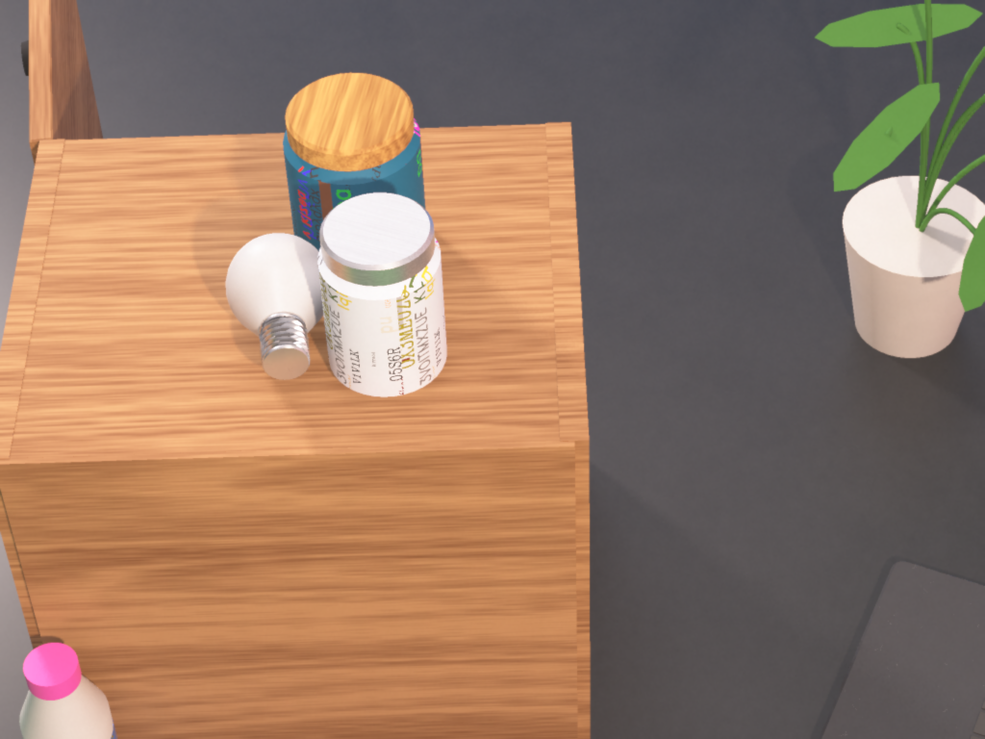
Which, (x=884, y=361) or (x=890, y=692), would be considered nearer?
(x=890, y=692)

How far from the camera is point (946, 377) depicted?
1640 mm

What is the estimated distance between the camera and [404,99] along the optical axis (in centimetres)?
126.8

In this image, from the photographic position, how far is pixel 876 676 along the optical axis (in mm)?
1448

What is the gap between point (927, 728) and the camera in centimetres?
141.9

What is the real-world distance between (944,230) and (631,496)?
28.3cm

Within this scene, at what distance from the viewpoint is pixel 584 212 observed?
5.814 ft

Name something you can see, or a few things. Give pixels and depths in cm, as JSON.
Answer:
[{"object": "jar", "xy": [382, 294], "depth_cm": 118.6}]

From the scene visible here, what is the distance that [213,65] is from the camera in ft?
6.267

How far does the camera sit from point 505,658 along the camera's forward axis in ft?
4.409

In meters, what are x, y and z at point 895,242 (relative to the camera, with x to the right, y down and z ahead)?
(0.274, -0.086, 1.602)

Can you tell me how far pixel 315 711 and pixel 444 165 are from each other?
0.328 meters

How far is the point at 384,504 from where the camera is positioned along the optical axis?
124.7cm

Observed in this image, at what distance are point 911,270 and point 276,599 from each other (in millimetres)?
526

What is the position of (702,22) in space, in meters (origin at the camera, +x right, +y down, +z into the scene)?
(0.172, -0.284, 1.929)

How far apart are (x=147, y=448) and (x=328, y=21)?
794 mm

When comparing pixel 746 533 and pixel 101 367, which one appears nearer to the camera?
pixel 101 367

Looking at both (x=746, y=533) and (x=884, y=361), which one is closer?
(x=746, y=533)
